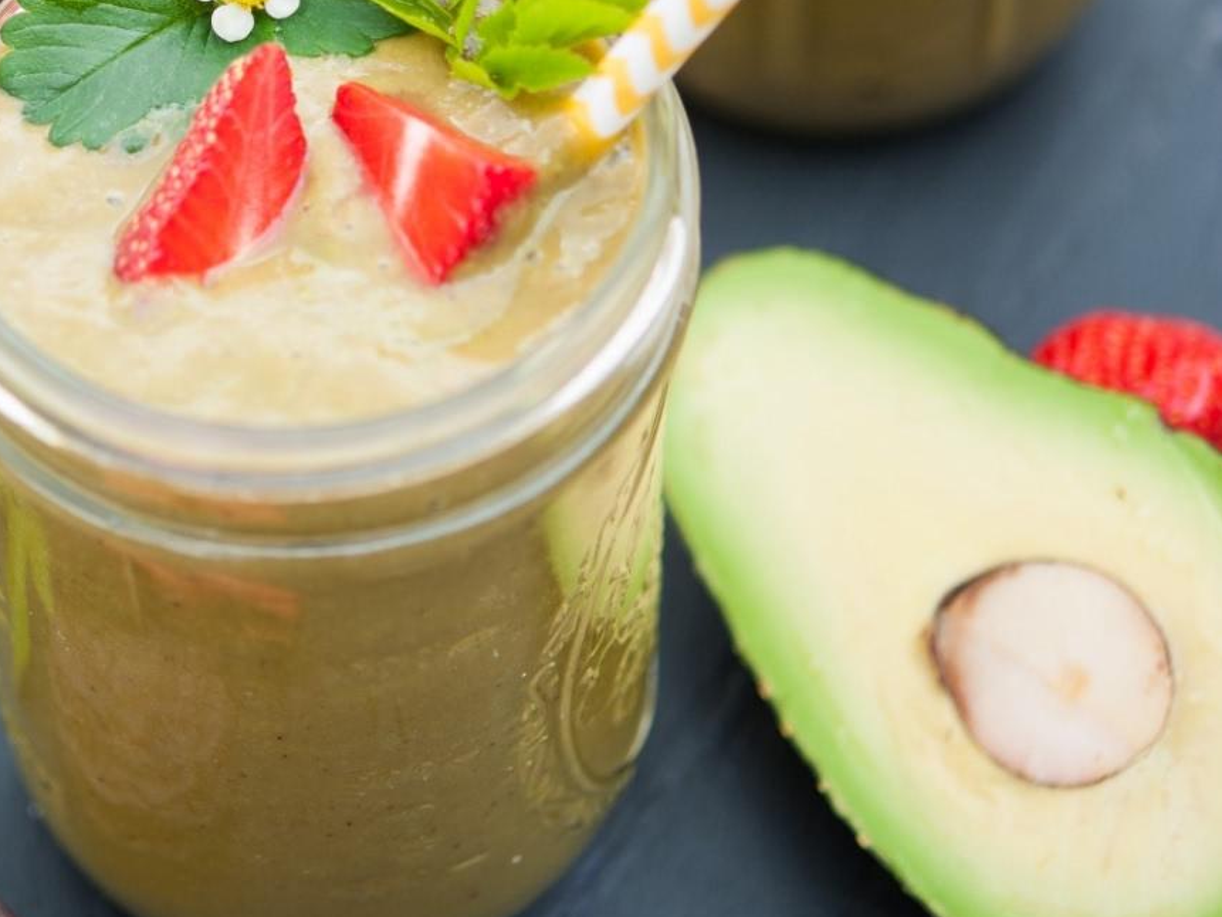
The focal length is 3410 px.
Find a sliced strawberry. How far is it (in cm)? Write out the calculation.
Location: (222, 175)
Edge pixels: (141, 278), (291, 68)
Apparent size = √((291 − 141)² + (278 − 68)²) = 258 px
Physical size ≈ 2.5 cm
Distance = focal length × physical size / apparent size = 3410 × 2.5 / 258 = 33.0 cm
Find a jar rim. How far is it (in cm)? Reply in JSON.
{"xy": [233, 443], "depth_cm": 31.5}
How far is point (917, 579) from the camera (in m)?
0.389
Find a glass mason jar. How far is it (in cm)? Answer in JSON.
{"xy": [312, 594], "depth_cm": 32.9}
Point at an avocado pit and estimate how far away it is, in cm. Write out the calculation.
Location: (1053, 670)
Edge pixels: (947, 596), (1154, 740)
Apparent size = √((1154 − 947)² + (740 − 596)²) = 252 px
Physical size ≈ 2.8 cm
Distance = focal length × physical size / apparent size = 3410 × 2.8 / 252 = 37.9 cm
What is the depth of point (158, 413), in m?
0.317
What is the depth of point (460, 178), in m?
0.330
